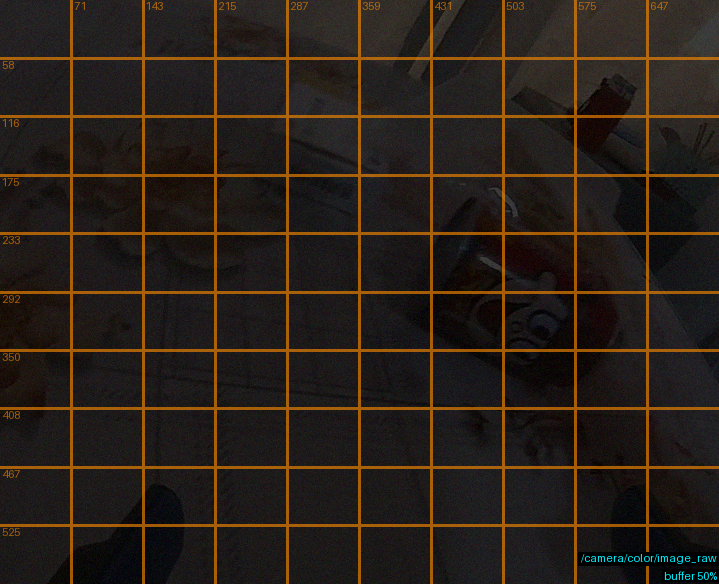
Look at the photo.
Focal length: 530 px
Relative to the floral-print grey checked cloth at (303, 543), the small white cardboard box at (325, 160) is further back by 5 in.
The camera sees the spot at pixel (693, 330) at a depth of 53 in.
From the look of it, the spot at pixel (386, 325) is 10 in from the camera.
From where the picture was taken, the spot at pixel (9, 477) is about 5 in away.
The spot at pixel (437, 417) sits 9 in from the camera.
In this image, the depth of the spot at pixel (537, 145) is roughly 12 in.
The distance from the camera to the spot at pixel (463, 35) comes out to 41 in.
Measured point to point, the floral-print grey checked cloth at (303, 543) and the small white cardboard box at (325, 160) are 8 in apart.
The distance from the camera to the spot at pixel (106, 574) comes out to 3 in.
